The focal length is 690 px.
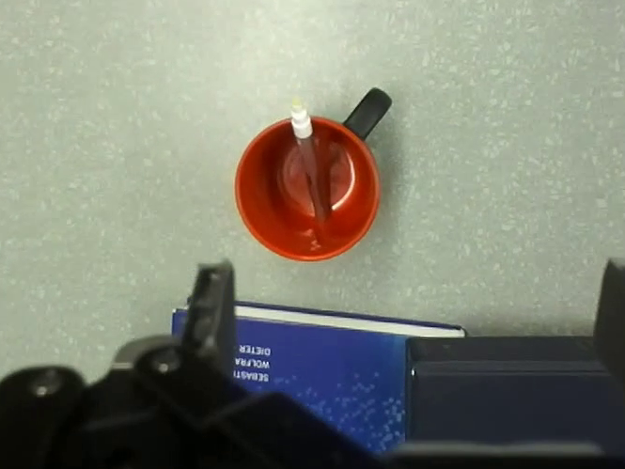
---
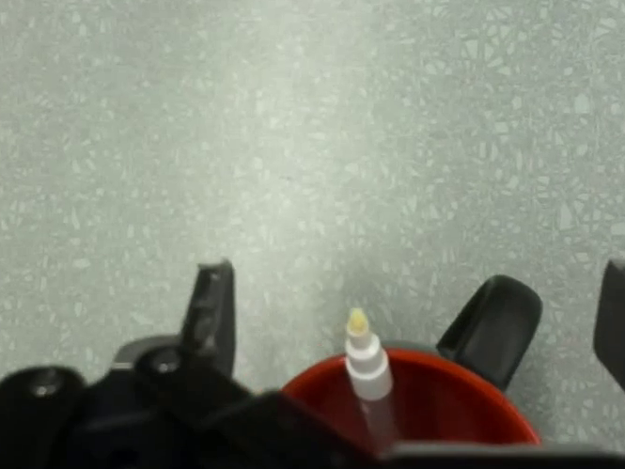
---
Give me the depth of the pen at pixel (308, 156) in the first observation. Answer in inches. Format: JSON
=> {"estimate_in": 16.8}
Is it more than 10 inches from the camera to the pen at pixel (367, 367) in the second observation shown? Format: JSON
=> {"estimate": false}
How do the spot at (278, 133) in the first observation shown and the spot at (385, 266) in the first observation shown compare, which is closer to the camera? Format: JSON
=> {"estimate": "spot at (278, 133) in the first observation shown"}
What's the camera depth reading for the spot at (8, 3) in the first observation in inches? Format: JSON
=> {"estimate_in": 19.8}
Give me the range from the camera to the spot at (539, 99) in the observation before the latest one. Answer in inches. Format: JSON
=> {"estimate_in": 18.6}
